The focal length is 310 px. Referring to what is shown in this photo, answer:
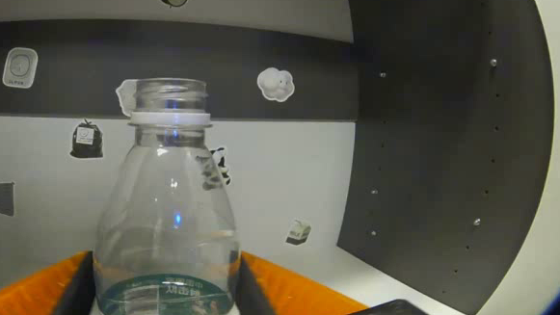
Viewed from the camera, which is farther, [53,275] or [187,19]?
[187,19]

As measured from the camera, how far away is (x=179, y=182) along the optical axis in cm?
10.7

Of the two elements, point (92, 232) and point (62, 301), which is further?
point (92, 232)

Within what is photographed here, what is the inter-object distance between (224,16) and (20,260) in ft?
1.337

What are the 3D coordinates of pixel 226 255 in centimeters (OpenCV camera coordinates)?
(-1.9, 4.6, 12.0)

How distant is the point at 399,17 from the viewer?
0.322 meters

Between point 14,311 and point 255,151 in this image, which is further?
point 255,151

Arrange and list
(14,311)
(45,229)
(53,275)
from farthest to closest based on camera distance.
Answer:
(45,229) > (53,275) > (14,311)

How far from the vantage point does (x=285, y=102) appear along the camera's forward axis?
1.170 feet

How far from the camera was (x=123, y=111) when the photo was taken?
0.271 meters

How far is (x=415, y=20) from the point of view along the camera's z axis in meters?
0.301

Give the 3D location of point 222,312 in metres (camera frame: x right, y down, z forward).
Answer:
(-0.018, 0.077, 0.119)

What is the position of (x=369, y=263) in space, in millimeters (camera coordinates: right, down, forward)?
(133, 159, 386)

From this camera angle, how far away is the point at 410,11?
30.4cm

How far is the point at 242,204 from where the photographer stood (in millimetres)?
354

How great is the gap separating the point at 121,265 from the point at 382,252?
344 mm

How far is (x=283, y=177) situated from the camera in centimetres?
37.4

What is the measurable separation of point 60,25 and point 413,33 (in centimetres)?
39.1

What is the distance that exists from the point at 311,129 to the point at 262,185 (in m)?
0.097

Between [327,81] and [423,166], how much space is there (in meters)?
0.169

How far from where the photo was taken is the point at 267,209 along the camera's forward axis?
374mm

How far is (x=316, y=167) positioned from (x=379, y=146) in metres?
0.086

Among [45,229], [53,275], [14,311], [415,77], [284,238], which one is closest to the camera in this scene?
[14,311]
